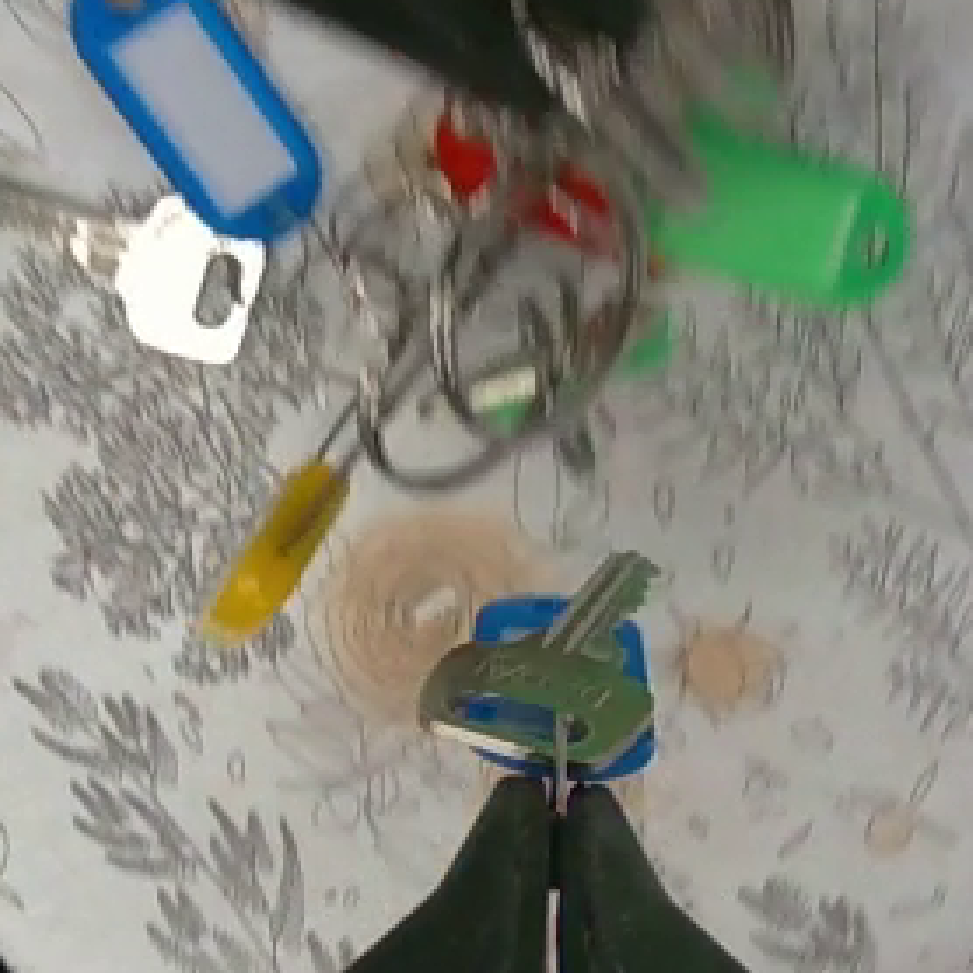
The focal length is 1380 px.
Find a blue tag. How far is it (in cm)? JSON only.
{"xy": [169, 57], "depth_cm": 21.1}
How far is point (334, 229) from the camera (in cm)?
22.5
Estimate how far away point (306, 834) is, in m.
0.261
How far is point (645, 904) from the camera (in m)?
0.104
